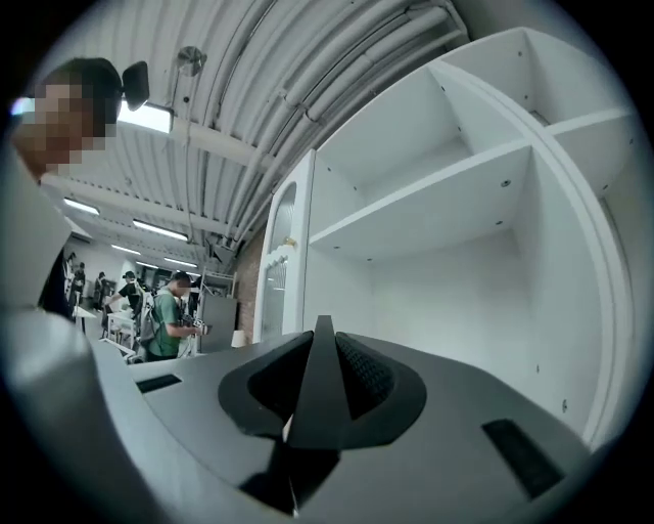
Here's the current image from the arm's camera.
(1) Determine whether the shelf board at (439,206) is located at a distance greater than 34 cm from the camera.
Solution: No
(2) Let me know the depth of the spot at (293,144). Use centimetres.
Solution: 96.9 cm
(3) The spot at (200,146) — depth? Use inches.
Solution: 39.8 in
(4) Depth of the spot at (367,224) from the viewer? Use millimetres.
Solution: 256 mm
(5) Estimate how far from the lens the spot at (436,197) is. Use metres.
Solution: 0.174 m
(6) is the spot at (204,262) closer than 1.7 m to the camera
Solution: No
